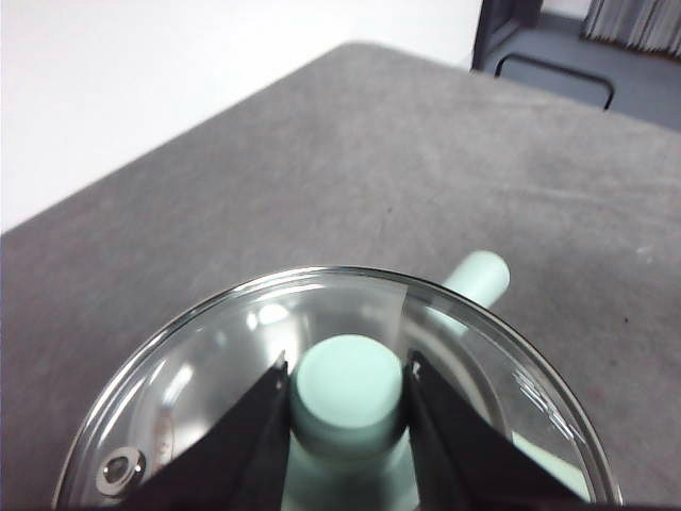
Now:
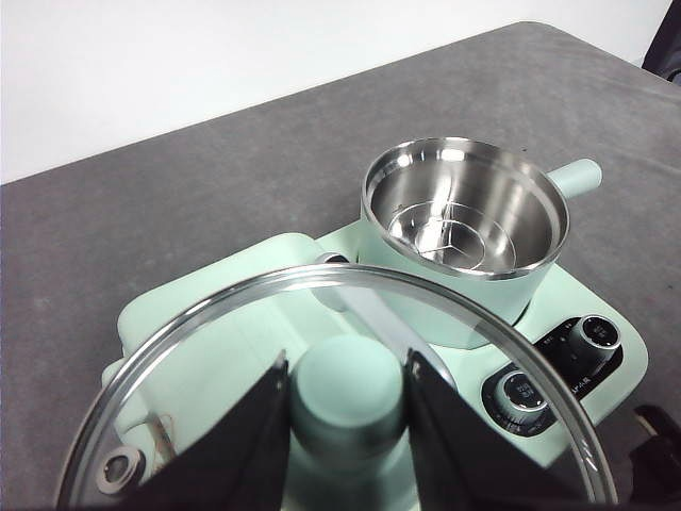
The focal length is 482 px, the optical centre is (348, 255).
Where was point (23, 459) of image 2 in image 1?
out of view
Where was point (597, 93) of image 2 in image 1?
[448, 114]
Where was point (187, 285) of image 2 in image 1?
out of view
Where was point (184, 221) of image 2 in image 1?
out of view
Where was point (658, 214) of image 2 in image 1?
[563, 259]
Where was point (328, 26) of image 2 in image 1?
[86, 101]
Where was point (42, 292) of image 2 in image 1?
out of view
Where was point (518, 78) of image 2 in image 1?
[358, 114]
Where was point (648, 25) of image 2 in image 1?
[469, 19]
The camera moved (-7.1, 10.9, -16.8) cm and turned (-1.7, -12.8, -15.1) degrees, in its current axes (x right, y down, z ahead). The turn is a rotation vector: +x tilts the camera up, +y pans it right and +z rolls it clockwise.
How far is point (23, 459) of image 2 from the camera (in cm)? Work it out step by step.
In image 1: out of view, so can't triangulate
Depth by eye ~ 36.2 cm
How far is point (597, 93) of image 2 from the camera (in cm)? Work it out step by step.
In image 1: (448, 114)
Lens distortion: small
Corrected for the turn = (448, 114) rotated by (1.7, 12.8, 15.1) degrees = (608, 135)
Shift in y = 135 - 93 = 42 px
Pixels from centre = 135 - 255 = -120 px
Depth = (focal length * move down - pixels from centre * move ahead) / shift = (482 * 10.9 - (-120) * (-16.8)) / 42 = (5253.8 - 2016) / 42 = 3237.8 / 42 = 77.1 cm
